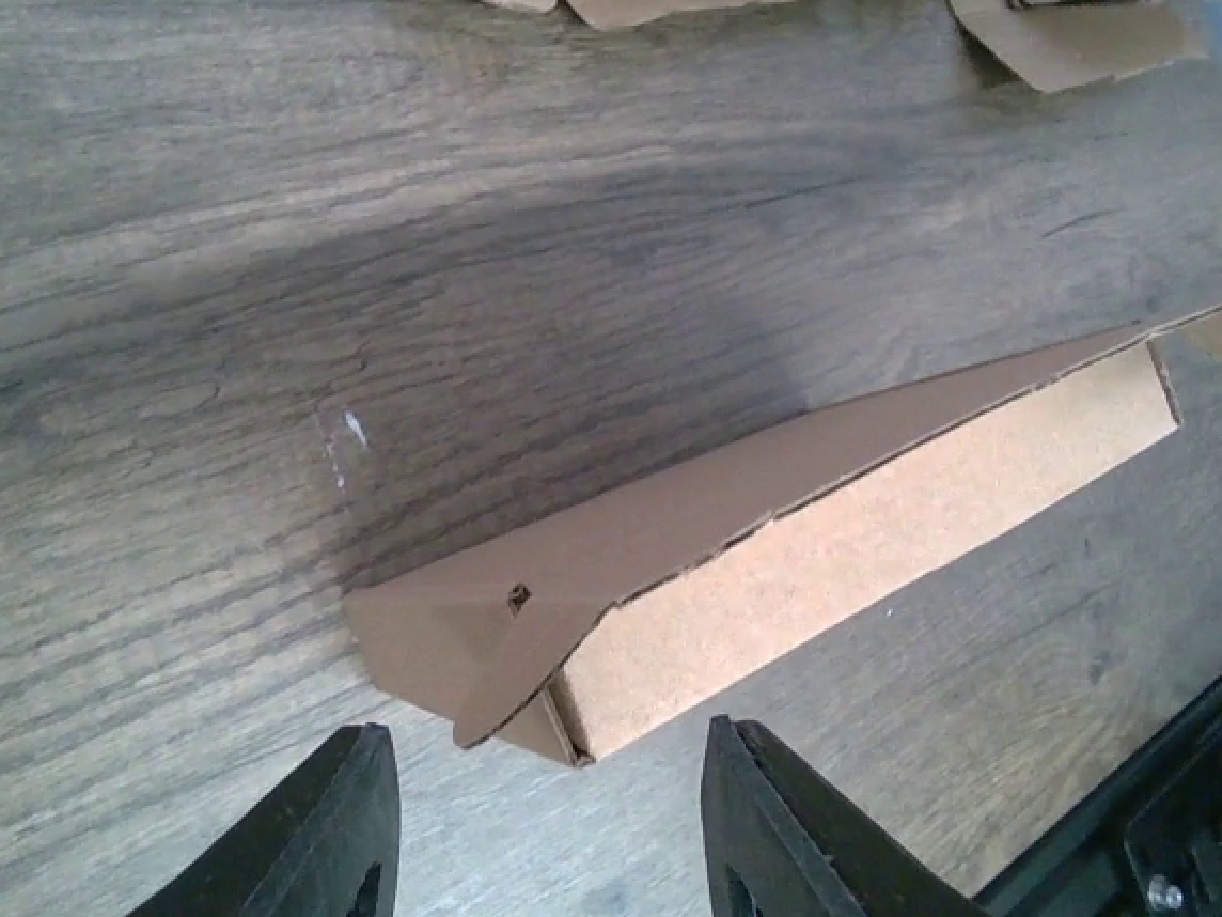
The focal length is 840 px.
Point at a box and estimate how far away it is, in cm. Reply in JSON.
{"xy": [569, 633], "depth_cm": 11.6}
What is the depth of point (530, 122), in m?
0.306
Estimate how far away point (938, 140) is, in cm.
40.2
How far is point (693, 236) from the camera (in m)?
0.330
